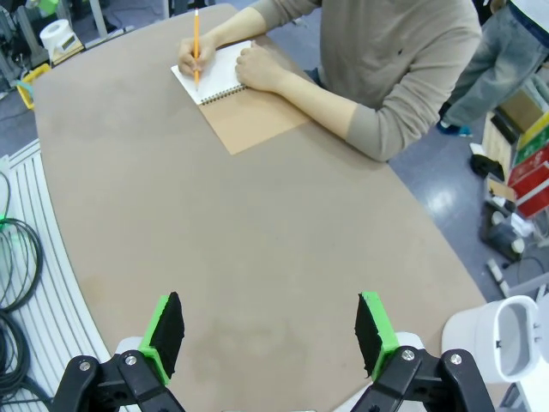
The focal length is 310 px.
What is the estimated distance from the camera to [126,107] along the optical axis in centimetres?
57.0

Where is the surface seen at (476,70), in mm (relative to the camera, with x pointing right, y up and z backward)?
(1232, 870, -1481)

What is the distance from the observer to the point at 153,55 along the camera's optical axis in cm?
64.2

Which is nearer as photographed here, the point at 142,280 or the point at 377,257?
the point at 142,280

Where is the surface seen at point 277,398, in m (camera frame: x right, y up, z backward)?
(0.004, -0.270, -0.401)

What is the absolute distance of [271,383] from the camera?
0.410 metres

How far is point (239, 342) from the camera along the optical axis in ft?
1.409

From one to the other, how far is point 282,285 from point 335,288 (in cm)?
8.5

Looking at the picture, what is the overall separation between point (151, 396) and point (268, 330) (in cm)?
38.7

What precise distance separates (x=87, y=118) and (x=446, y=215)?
1.788 meters

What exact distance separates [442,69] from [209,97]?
0.459 metres

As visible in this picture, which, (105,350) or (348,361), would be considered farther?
(105,350)

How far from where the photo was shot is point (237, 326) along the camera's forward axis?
438 mm

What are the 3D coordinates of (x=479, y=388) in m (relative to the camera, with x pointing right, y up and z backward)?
(0.060, -0.051, -0.066)

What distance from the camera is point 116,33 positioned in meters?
1.831

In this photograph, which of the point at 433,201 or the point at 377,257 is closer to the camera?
the point at 377,257

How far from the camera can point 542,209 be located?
1.560 metres

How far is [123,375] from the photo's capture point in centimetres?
8.2

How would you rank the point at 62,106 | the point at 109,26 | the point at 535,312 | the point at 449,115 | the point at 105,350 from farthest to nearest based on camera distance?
the point at 109,26, the point at 449,115, the point at 62,106, the point at 105,350, the point at 535,312

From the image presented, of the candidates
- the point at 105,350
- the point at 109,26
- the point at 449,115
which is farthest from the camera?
the point at 109,26

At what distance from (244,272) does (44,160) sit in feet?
1.514

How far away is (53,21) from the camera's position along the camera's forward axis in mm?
1674

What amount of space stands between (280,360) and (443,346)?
28.1cm
